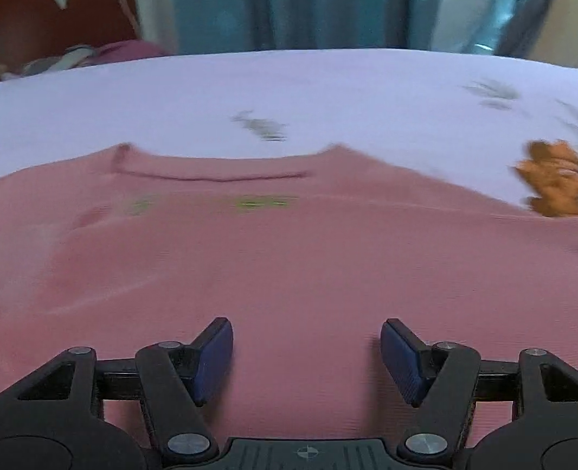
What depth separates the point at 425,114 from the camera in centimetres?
31.6

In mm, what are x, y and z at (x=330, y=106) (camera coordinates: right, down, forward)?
(35, -109, 333)

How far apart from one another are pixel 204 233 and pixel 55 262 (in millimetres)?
95

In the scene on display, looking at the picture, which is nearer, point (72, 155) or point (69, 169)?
point (69, 169)

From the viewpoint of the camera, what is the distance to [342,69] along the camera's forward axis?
387mm

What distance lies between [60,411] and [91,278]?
0.16 meters

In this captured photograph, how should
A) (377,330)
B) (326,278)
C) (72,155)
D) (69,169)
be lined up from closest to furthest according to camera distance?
(377,330), (326,278), (69,169), (72,155)

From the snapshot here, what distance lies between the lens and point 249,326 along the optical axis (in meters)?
0.18

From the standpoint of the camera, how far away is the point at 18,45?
1276 mm

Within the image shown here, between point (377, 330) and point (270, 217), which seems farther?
point (270, 217)

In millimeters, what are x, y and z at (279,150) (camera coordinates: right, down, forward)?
(-7, -62, 294)

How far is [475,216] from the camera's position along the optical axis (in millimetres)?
223

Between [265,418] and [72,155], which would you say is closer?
[265,418]

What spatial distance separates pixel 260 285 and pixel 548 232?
173 millimetres

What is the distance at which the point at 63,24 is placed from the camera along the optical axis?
121.5cm

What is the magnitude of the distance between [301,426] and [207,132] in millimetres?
248

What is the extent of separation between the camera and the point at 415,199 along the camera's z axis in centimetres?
23.7

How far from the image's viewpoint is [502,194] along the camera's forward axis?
0.25 meters

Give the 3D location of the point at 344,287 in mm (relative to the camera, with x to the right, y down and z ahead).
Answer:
(27, 25, 193)

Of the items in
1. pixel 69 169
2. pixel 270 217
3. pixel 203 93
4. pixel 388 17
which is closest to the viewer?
pixel 270 217

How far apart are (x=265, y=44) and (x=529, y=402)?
4.264ft

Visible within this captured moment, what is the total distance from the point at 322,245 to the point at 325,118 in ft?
0.48

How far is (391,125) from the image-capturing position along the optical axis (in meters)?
0.31
